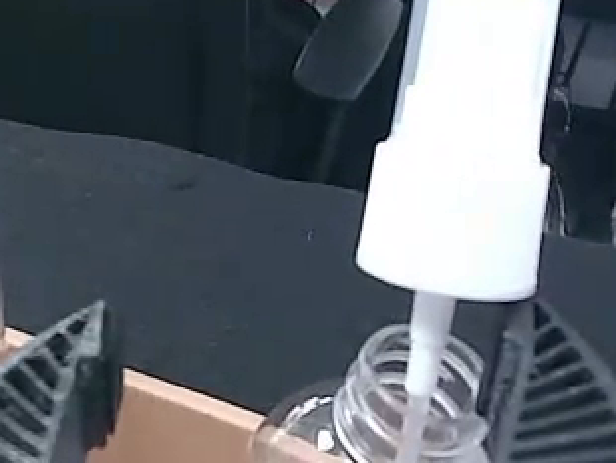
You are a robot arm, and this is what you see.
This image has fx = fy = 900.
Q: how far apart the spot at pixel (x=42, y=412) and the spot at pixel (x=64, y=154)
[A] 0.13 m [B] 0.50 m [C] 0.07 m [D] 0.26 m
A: D
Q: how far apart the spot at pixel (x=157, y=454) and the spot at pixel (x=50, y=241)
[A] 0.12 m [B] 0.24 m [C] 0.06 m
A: A
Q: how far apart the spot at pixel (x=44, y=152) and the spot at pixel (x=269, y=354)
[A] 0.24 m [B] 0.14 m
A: B
